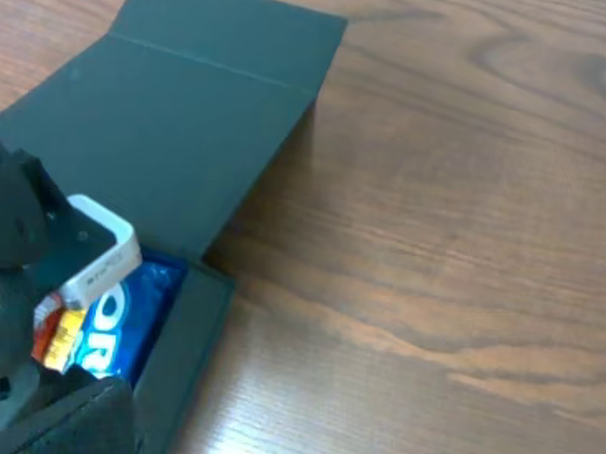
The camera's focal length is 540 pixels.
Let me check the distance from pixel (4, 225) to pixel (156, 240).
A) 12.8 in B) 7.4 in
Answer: B) 7.4 in
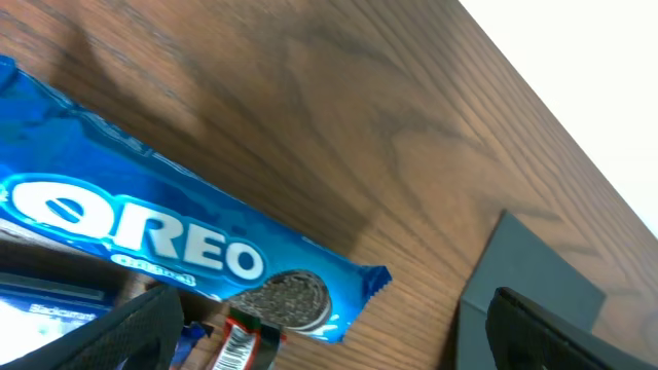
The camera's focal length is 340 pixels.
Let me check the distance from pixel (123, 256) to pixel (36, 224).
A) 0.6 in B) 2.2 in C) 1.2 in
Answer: C) 1.2 in
